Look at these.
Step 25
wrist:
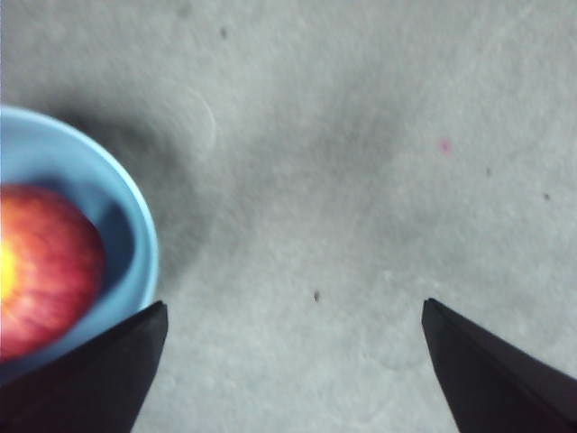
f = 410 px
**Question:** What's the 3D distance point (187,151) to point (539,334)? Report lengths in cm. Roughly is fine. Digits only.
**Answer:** 27

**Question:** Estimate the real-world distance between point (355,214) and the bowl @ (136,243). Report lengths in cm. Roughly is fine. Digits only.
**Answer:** 13

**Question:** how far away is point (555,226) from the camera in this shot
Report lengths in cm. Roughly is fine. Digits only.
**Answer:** 29

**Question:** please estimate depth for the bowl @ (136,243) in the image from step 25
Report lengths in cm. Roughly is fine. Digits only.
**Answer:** 20

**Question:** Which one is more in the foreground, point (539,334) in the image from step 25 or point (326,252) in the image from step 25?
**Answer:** point (326,252) in the image from step 25

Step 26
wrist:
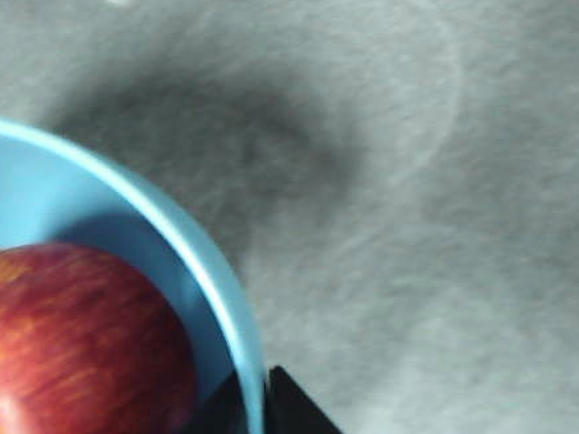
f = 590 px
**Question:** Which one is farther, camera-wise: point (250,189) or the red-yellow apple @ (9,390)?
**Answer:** point (250,189)

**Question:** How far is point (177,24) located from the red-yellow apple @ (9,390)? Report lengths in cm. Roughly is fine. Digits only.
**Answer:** 10

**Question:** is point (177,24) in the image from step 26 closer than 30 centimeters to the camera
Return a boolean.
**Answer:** True

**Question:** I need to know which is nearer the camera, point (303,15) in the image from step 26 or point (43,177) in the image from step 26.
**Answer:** point (43,177) in the image from step 26

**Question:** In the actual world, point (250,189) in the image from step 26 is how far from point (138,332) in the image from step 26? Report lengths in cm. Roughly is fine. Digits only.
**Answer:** 6

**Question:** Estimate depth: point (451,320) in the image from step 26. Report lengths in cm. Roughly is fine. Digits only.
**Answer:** 15

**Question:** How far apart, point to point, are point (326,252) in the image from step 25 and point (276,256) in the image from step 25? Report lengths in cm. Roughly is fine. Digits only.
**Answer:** 3

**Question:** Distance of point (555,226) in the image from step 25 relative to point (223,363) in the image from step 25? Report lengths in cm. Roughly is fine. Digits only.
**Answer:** 25

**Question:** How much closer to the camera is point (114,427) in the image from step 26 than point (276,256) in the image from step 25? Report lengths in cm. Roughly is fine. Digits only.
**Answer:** 14

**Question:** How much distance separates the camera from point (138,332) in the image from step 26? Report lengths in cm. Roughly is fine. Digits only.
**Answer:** 12

